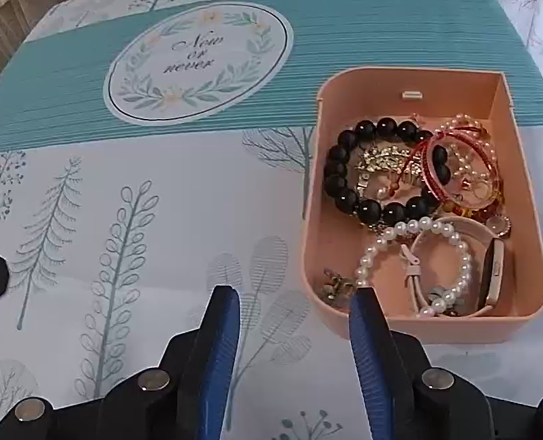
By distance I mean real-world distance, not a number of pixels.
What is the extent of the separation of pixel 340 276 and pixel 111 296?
156 mm

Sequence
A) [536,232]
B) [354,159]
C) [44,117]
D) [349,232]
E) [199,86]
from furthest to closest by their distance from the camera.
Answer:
[44,117] > [199,86] > [354,159] > [349,232] > [536,232]

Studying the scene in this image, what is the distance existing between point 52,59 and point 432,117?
476 millimetres

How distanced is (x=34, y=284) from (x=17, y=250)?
0.149 ft

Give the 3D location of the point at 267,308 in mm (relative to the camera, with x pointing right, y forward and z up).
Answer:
(-3, 247, -53)

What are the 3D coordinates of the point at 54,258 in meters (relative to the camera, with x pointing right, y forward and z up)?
(-0.173, 0.299, -0.032)

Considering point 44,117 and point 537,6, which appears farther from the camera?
point 537,6

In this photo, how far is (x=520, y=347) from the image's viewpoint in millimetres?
200

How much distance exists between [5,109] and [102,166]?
235 mm

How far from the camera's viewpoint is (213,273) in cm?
26.6

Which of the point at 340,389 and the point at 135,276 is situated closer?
the point at 340,389

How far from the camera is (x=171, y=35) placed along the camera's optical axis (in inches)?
17.08

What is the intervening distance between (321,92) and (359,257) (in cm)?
11.1

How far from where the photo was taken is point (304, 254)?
0.209m

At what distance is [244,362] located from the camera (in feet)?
0.762

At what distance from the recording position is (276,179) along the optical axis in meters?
0.296

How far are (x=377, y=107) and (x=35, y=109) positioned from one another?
0.378 m

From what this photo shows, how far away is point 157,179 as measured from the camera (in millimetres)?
318

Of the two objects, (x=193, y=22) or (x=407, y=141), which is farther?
(x=193, y=22)

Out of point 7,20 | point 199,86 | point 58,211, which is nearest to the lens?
point 58,211

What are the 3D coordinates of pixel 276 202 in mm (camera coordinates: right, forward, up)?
(4, 286, 12)

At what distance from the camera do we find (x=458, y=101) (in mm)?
279

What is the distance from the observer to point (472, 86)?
263 mm
